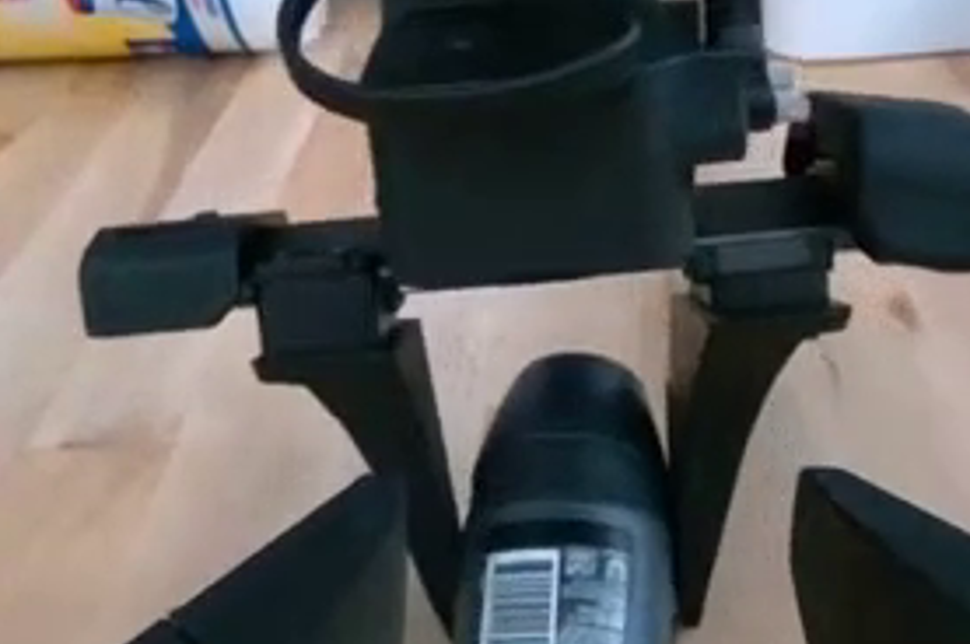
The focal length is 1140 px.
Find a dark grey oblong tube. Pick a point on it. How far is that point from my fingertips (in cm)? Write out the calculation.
Where the fingertips would meet: at (627, 532), depth ~ 10.9 cm
Dark grey oblong tube: at (555, 607), depth ~ 22.0 cm
Forward = object depth - fingertip depth = 22.0 - 10.9 = 11.1 cm
Right of the fingertips ~ -0.3 cm
Down from the fingertips ~ 3.3 cm
Straight-line distance = sqrt(forward**2 + right**2 + down**2) = sqrt(11.1**2 + (-0.3)**2 + 3.3**2) = 11.6 cm
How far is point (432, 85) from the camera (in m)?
0.18
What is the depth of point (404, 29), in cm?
19.6
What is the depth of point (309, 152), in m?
0.47
